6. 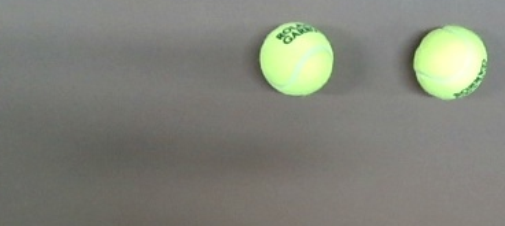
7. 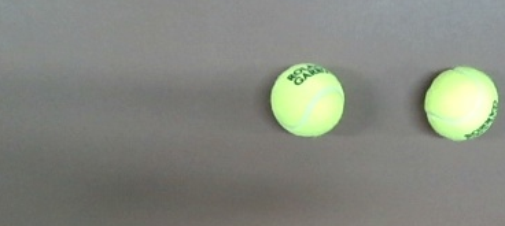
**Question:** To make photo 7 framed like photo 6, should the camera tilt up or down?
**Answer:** down

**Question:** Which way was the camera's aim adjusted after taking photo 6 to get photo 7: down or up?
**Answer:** up

